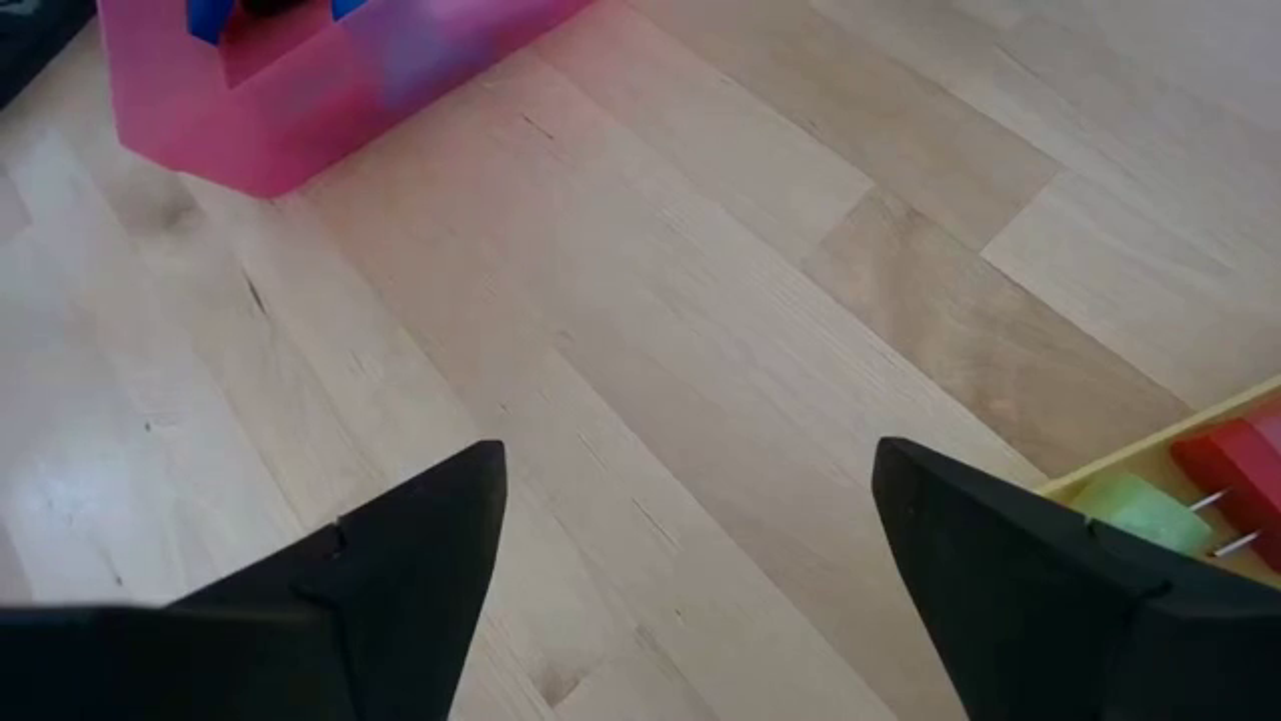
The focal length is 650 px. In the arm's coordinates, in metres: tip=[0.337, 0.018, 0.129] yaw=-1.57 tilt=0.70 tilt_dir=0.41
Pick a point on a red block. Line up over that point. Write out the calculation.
Red block: at (1229, 459)
Spot straight below the gripper: (788, 511)
Error right in the image ≈ 0.125 m
Error up in the image ≈ 0.012 m
Image right, in the arm's axes = (cos(yaw), sin(yaw)) = (cos(-1.57), sin(-1.57)) = (0.001, -1.000)
Image up, in the arm's axes = (-sin(yaw), cos(yaw)) = (1.000, 0.001)
Move = error right × image right + error up × image up = 0.125 × (0.001, -1.000) + 0.012 × (1.000, 0.001) = (0.012, -0.125) m
Goal = tip + move = (0.337, 0.018) + (0.012, -0.125) = (0.349, -0.107) m
Length of the move = √(0.012² + (-0.125)²) = 0.126 m
Already lined up (within 0.02 m)? 0.126 ≥ 0.02, so no
